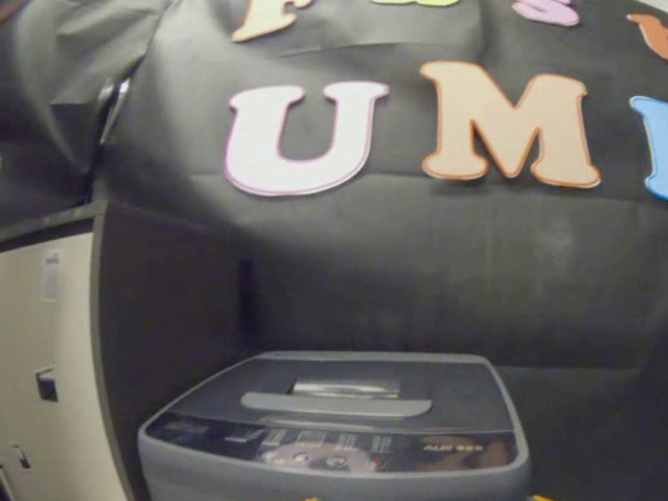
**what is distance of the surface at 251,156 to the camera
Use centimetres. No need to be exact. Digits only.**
72

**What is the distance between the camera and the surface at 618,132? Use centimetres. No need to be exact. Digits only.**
68

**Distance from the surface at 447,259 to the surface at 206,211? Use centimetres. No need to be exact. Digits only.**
44

